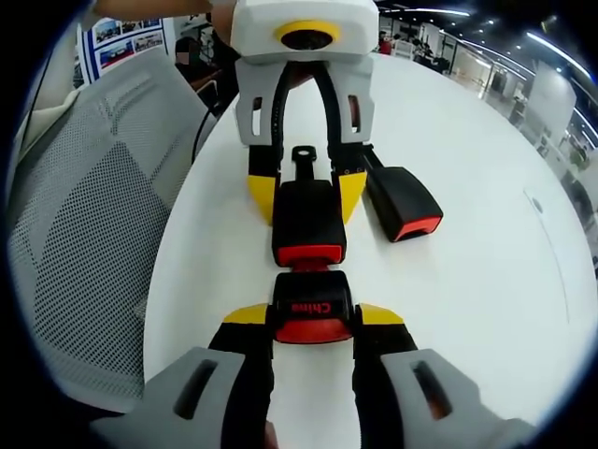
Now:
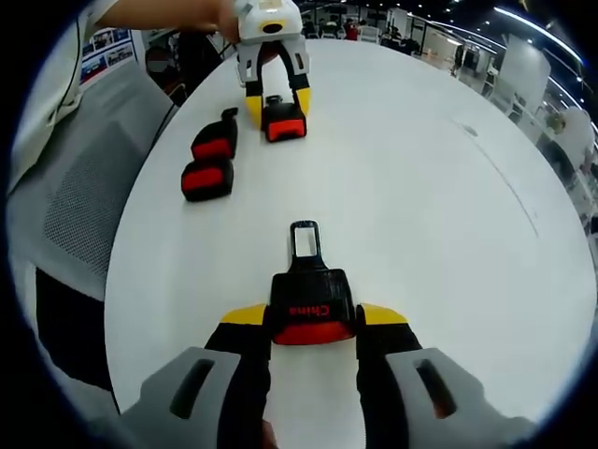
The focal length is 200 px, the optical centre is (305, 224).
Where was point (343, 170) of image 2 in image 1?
[467, 290]
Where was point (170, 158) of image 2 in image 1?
[218, 215]
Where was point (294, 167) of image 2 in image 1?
[425, 286]
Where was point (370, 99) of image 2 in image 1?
[464, 160]
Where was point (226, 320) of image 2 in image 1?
on the gripper
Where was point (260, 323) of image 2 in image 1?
on the gripper
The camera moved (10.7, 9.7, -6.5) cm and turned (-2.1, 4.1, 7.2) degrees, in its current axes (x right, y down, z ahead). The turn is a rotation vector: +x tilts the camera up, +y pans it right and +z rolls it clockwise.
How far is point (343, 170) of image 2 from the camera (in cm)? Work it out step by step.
Match in image 1: (467, 290)
Lens distortion: too large to triangulate
Depth by eye ≈ 21.1 cm
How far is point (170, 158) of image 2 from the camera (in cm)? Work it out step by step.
Match in image 1: (218, 215)
Lens distortion: too large to triangulate
Depth by eye ≈ 24.1 cm
